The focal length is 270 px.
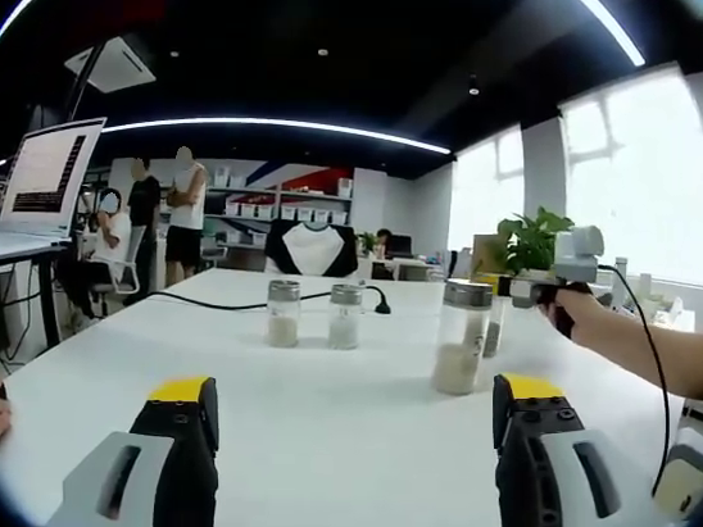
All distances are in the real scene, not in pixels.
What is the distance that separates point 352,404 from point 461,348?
0.398ft

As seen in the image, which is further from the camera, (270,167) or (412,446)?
(270,167)

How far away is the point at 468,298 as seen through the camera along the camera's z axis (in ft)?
0.812

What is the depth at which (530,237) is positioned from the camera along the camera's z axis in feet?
2.626

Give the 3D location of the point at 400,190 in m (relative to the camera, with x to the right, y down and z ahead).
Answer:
(1.001, -1.488, 5.322)

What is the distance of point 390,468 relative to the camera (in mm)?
145

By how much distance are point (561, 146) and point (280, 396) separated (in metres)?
3.128

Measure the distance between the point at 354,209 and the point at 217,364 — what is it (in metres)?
5.022

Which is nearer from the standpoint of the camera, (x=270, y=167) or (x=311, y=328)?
(x=311, y=328)

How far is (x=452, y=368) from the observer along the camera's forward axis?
25.3cm

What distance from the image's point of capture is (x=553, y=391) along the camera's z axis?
2.99 inches

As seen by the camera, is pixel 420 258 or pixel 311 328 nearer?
pixel 311 328

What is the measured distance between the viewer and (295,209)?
4948 mm

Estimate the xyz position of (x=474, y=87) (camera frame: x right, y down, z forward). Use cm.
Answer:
(119.8, -173.6, 206.5)

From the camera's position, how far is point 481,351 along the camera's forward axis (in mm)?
251

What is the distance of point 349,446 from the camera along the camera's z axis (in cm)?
16.9

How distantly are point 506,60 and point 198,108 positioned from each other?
3897 millimetres
